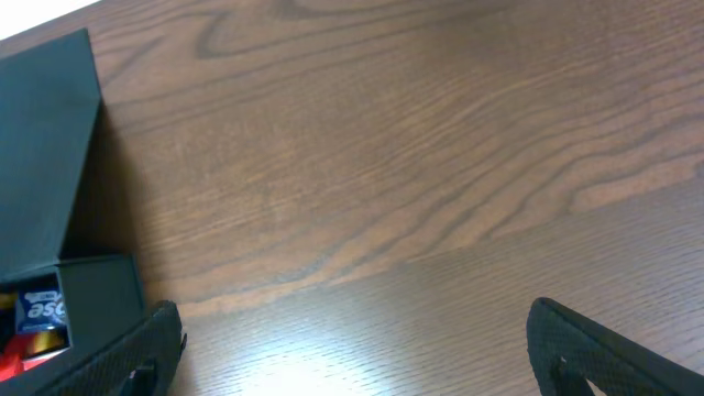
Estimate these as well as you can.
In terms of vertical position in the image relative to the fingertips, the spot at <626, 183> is further up.
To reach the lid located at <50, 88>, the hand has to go left.
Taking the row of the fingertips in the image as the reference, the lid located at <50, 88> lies above it.
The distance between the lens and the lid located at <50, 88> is 37.4 cm.
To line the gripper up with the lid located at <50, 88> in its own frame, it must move 2.0 cm up.
